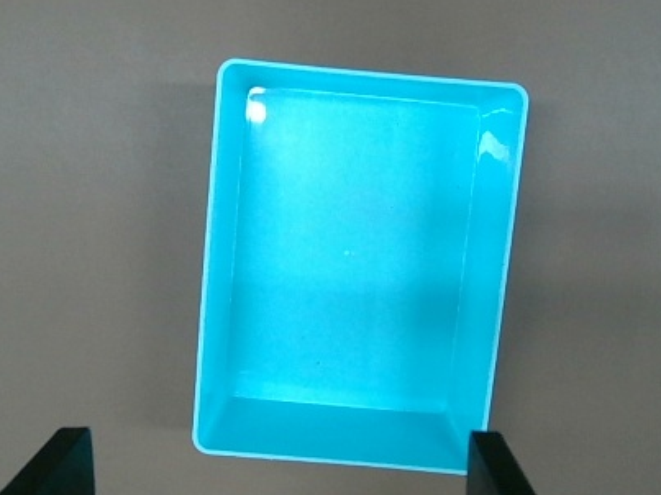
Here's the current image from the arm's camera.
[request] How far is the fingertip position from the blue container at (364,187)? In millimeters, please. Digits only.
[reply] 447
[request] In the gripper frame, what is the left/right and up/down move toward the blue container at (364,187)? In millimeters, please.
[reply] right 52 and up 60
